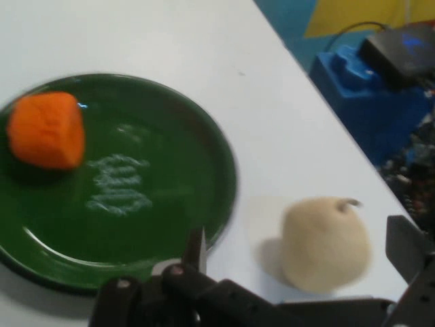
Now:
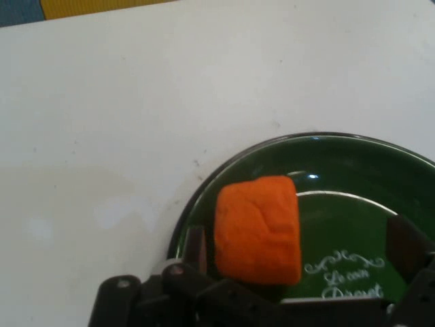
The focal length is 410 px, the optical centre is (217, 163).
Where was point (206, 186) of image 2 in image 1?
[18, 101]
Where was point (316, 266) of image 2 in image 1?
[96, 162]
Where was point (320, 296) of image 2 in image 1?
[92, 179]
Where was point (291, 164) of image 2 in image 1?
[95, 95]
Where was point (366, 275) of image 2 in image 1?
[132, 169]
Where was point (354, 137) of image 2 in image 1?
[143, 79]
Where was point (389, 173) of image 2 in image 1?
[164, 106]
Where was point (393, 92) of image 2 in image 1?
[196, 57]
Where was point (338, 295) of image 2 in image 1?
[106, 179]
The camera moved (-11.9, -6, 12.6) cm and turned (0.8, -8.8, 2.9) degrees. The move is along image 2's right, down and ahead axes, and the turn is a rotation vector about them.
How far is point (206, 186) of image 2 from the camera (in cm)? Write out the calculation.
Match in image 1: (18, 101)
Lens distortion: small
With the camera's turn undone = (18, 101) rotated by (-0.8, 8.8, -2.9) degrees = (89, 118)
Parallax in x = 89 - 206 = -117 px
Pixels from centre = 89 - 217 = -128 px
Depth = (focal length × move right - pixels from centre × move ahead) / parallax = (410 × (-11.9) - (-128) × 12.6) / (-117) = (-4879 - (-1612.8)) / (-117) = -3266.2 / (-117) = 27.9 cm
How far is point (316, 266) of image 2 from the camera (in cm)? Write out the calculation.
Match in image 1: (96, 162)
Lens distortion: small
With the camera's turn undone = (96, 162) rotated by (-0.8, 8.8, -2.9) degrees = (162, 172)
Parallax in x = 162 - 316 = -154 px
Pixels from centre = 162 - 217 = -55 px
Depth = (focal length × move right - pixels from centre × move ahead) / parallax = (410 × (-11.9) - (-55) × 12.6) / (-154) = (-4879 - (-693)) / (-154) = -4186 / (-154) = 27.2 cm
